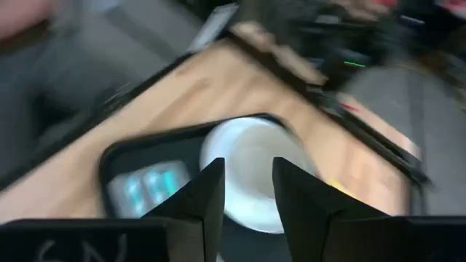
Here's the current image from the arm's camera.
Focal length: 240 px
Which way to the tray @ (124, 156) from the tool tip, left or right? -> Left, as far as I can tell.
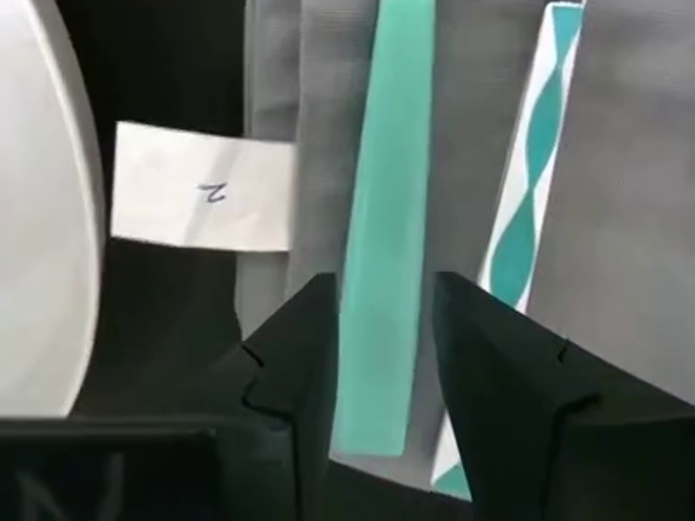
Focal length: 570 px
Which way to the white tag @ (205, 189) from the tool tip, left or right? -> Left, as far as I can tell.
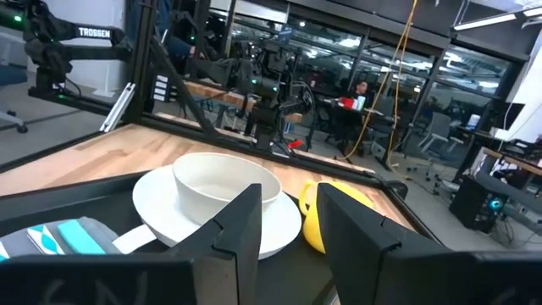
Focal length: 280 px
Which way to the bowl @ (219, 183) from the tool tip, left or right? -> Left, as far as I can tell.
